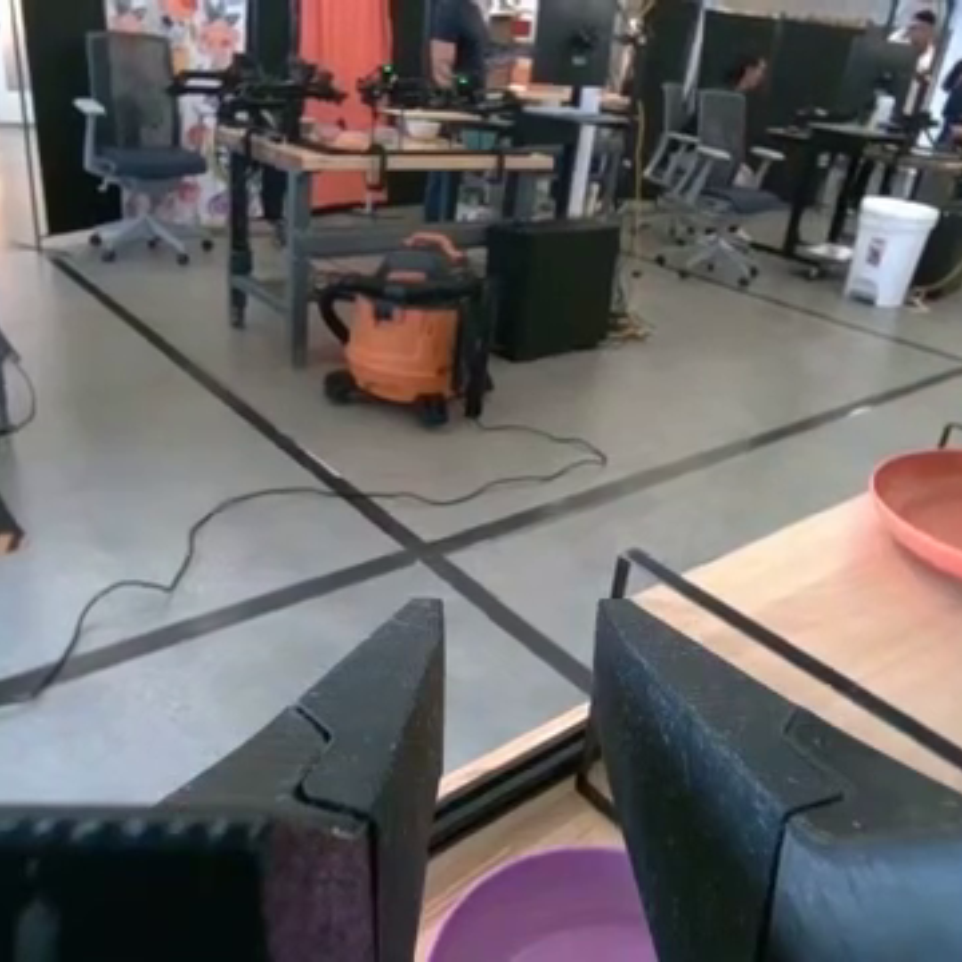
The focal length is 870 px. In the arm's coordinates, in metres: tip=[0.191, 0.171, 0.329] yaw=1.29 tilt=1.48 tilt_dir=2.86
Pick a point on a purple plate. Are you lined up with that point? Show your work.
Purple plate: at (549, 909)
Where the gripper would land if lowered vertically: below the picture
Offset right in the picture ≈ 0.068 m
Offset up in the picture ≈ 0.229 m
Picture right, in the arm's axes = (cos(yaw), sin(yaw)) = (cos(1.29), sin(1.29)) = (0.277, 0.961)
Picture up, in the arm's axes = (-sin(yaw), cos(yaw)) = (-0.961, 0.277)
Move = offset right × picture right + offset up × picture up = 0.068 × (0.277, 0.961) + 0.229 × (-0.961, 0.277) = (-0.201, 0.129) m
Goal = tip + move = (0.191, 0.171) + (-0.201, 0.129) = (-0.010, 0.300) m
Length of the move = √((-0.201)² + 0.129²) = 0.239 m
Lined up (within 0.02 m)? 0.239 ≥ 0.02, so no
